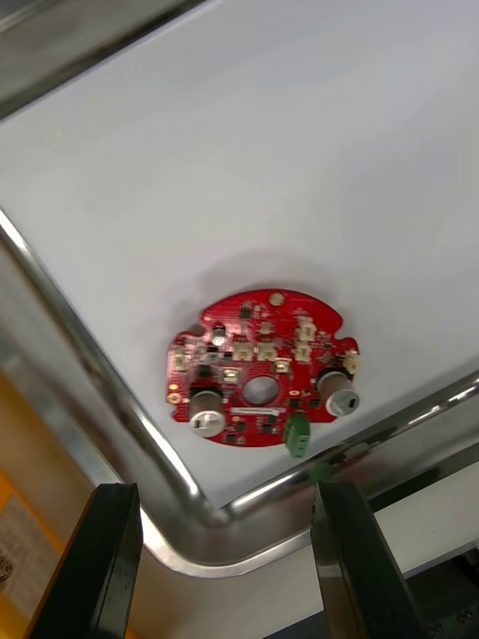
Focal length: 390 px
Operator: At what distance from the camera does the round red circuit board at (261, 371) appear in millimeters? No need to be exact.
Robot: 185 mm
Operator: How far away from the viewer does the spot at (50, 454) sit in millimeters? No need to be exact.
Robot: 199 mm
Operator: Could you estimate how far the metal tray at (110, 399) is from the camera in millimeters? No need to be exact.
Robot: 183 mm
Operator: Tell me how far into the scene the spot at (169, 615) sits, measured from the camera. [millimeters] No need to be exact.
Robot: 244 mm
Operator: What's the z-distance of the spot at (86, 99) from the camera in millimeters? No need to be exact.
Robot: 152 mm
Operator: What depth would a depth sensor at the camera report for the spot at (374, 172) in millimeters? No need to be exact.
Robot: 173 mm
